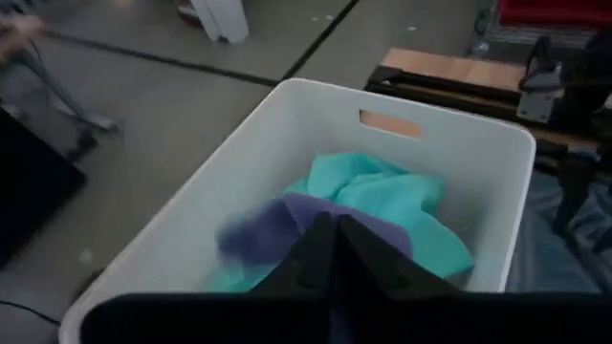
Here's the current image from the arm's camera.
Operator: The small grey garment near x=547, y=270 sits on which side of the fingers, left or right?
Robot: right
Operator: How far past the fingertips, in the pointing direction, is the small grey garment near x=547, y=270? I need it in inches.
Robot: 9.0 inches
Operator: Determine, in the wrist camera frame, whether the TCP must shift up or down to point straight at the small grey garment near x=547, y=270.
Robot: down
